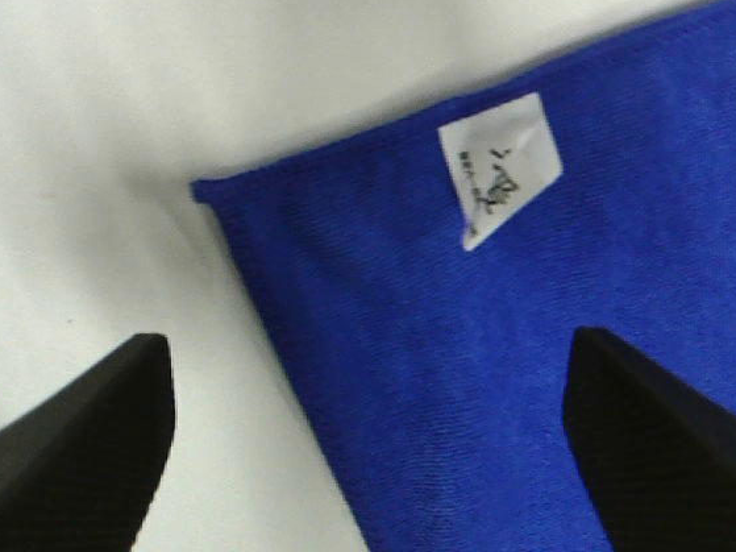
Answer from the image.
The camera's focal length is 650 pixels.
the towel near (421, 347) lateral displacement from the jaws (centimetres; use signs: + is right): 1.5
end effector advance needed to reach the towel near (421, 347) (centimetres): 4.8
